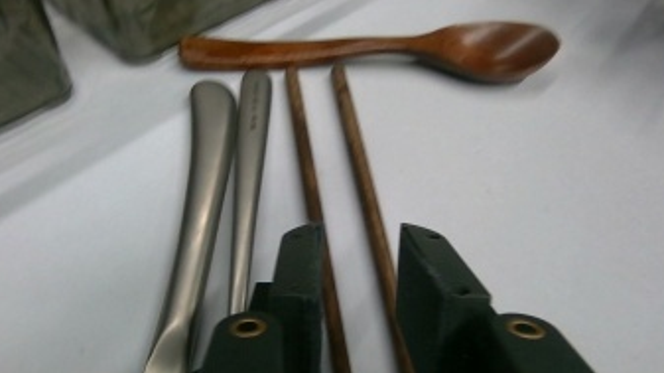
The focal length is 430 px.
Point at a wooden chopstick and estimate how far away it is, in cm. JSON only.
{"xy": [361, 174], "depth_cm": 16.6}
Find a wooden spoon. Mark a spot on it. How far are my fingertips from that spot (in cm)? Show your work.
Where the fingertips would meet: at (359, 261), depth ≈ 11.4 cm
Wooden spoon: at (493, 52), depth ≈ 20.3 cm
Ahead = object depth − fingertip depth = 20.3 − 11.4 = 8.9 cm
Right of the fingertips ≈ 7.2 cm
Down from the fingertips ≈ -9.3 cm
Total distance = √(ahead² + right² + down²) = √(8.9² + 7.2² + (-9.3)²) = 14.7 cm
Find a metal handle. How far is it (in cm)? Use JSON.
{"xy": [211, 99], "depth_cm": 17.0}
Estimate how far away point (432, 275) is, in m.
0.080
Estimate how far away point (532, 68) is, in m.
0.205
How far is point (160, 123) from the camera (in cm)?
16.7
